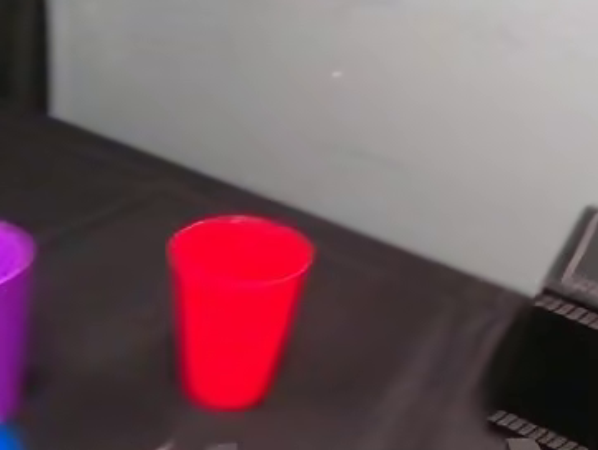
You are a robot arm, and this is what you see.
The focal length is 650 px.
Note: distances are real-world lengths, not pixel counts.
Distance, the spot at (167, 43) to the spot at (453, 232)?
About 46.4 centimeters

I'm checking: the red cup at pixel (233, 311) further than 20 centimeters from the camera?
Yes

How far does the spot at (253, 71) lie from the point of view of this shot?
About 86.5 centimeters

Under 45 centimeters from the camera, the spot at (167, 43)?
No

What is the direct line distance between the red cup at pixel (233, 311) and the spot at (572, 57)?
About 54.7 centimeters

